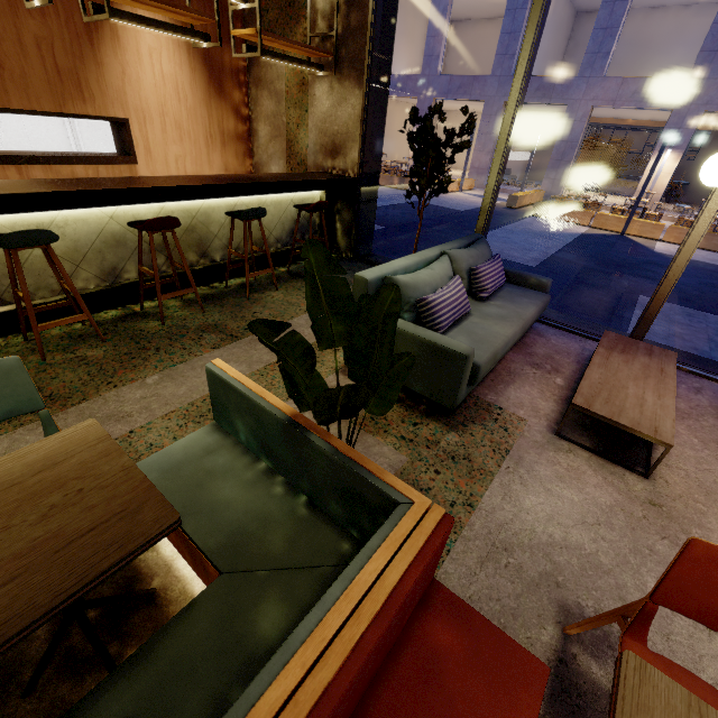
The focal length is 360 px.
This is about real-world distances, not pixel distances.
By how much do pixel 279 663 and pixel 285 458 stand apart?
796mm

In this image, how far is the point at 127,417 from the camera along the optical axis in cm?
247

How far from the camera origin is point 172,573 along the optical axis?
5.47 ft

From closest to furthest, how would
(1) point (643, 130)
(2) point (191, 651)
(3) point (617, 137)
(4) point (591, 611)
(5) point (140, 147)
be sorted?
(2) point (191, 651) < (4) point (591, 611) < (5) point (140, 147) < (1) point (643, 130) < (3) point (617, 137)

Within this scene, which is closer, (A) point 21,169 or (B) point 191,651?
(B) point 191,651

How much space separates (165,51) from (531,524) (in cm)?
685

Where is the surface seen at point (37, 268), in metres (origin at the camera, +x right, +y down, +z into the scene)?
(-2.89, -0.81, 3.23)

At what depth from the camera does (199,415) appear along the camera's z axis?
100 inches

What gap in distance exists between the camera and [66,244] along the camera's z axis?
3.32 metres

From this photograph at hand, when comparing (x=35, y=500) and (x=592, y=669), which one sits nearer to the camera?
(x=35, y=500)

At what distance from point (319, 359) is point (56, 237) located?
221cm

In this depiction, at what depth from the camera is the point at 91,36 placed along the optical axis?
4254mm

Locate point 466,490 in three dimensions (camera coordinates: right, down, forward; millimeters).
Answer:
(659, 811, 2209)

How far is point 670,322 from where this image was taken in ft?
19.3

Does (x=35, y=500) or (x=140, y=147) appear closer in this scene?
(x=35, y=500)

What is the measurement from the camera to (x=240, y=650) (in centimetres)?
109

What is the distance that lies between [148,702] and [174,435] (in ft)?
5.22

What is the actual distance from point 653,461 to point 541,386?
953 millimetres

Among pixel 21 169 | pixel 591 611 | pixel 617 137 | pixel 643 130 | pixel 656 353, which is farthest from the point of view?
pixel 617 137

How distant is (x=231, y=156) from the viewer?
242 inches

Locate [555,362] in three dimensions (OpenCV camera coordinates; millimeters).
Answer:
(1992, 40, 3633)

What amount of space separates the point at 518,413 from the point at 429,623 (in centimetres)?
204

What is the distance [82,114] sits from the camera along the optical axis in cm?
443
